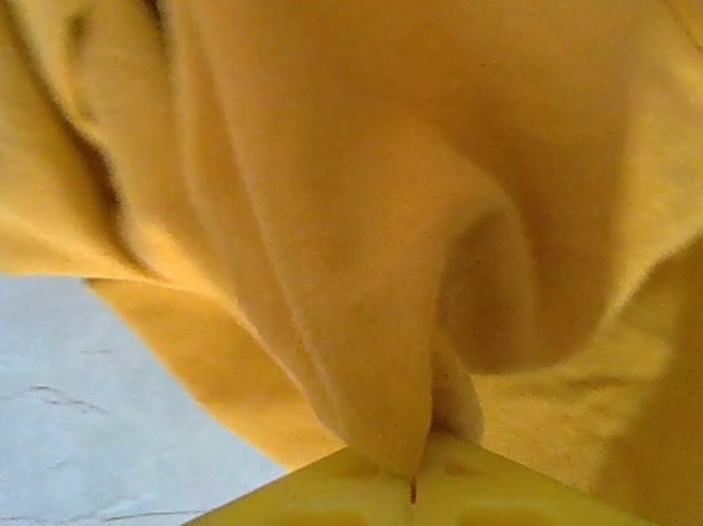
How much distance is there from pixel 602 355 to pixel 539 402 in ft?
0.051

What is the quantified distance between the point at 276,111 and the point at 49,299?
0.138 metres

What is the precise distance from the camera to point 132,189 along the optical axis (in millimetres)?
126

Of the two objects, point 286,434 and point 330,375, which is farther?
point 286,434

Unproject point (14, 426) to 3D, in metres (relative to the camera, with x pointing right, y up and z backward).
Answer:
(-0.104, -0.050, -0.217)

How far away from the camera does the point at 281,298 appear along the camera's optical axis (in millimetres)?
95

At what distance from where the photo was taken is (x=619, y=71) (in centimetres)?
9.5

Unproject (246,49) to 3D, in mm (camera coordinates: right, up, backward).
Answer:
(-16, 33, -101)

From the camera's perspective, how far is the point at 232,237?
102 millimetres

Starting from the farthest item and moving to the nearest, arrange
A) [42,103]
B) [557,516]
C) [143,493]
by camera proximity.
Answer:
1. [143,493]
2. [42,103]
3. [557,516]

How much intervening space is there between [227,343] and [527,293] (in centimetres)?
8.6

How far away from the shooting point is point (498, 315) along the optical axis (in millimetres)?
104

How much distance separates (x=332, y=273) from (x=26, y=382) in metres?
0.161

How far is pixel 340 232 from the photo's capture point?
3.57 inches

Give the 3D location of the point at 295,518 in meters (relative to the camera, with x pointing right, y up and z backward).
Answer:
(-0.006, -0.027, -0.073)

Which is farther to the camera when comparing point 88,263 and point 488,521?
point 88,263

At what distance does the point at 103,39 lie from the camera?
0.126 meters

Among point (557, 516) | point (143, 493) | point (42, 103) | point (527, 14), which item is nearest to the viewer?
point (557, 516)

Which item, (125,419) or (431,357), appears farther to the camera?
(125,419)

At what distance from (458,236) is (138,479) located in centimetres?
13.7

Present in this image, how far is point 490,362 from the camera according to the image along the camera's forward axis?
10.8 centimetres

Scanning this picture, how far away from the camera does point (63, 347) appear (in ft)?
0.668

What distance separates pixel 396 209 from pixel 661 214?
41 mm
